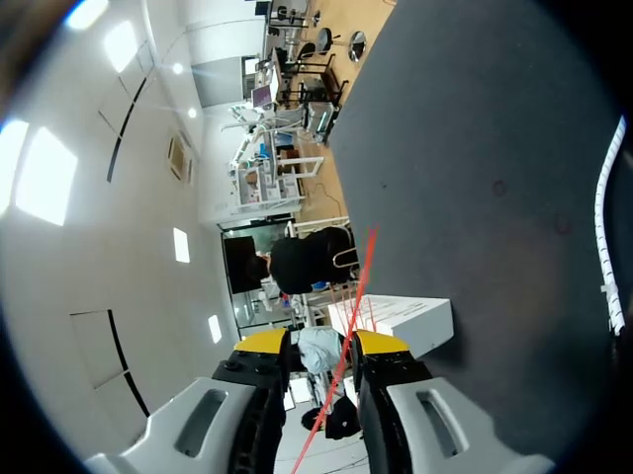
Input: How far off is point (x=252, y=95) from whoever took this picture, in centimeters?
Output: 185.7
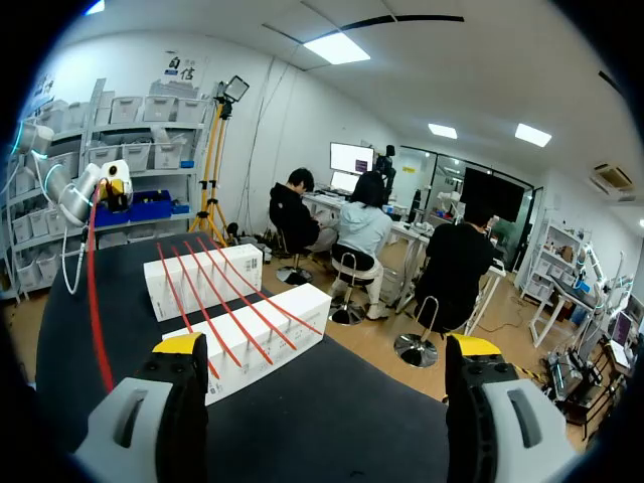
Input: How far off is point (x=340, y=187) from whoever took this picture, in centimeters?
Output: 265.7
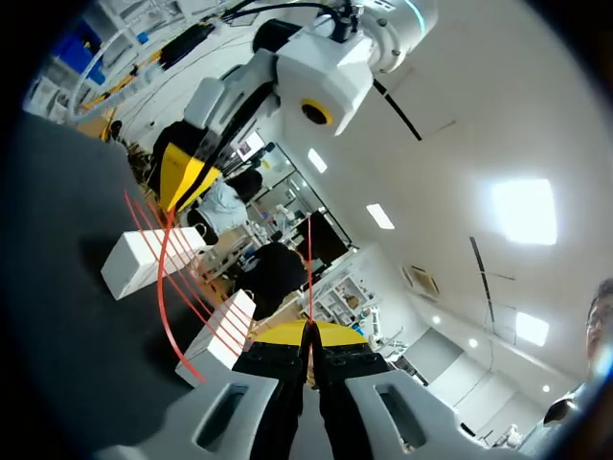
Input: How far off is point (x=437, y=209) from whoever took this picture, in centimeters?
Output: 217.0
